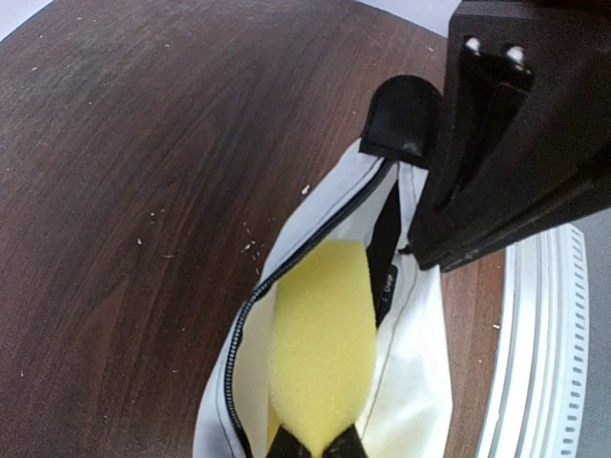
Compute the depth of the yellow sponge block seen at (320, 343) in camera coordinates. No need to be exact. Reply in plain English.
As far as I can tell, the yellow sponge block seen at (320, 343) is 8 centimeters from the camera.
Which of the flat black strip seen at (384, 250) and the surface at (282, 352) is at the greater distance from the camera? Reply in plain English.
Depth comparison of the flat black strip seen at (384, 250) and the surface at (282, 352): the farther is the flat black strip seen at (384, 250).
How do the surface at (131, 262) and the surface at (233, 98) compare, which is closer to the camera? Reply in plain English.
Of the surface at (131, 262) and the surface at (233, 98), the lower depth value goes to the surface at (131, 262).
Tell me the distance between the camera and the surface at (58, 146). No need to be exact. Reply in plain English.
Looking through the camera, the surface at (58, 146) is about 21 centimeters away.
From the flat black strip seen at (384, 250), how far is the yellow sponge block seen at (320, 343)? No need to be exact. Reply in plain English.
A straight line from the flat black strip seen at (384, 250) to the yellow sponge block seen at (320, 343) would be 4 centimeters long.
